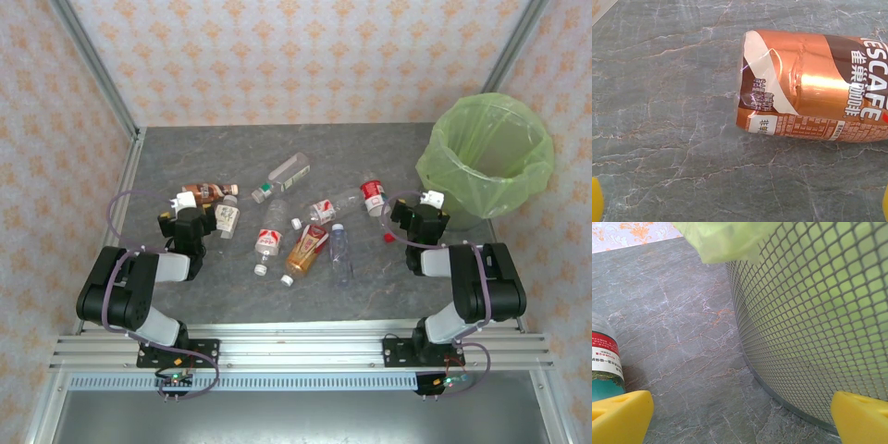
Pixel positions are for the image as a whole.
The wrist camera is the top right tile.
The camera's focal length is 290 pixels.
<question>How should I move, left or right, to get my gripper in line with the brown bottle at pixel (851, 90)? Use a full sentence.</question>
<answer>Compared with the jaws, the brown bottle at pixel (851, 90) is off to the right.</answer>
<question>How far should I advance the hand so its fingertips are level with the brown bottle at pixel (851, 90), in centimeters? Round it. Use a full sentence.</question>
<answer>The brown bottle at pixel (851, 90) lies ahead of the gripper tips, along the gripper axis, by 5 cm.</answer>
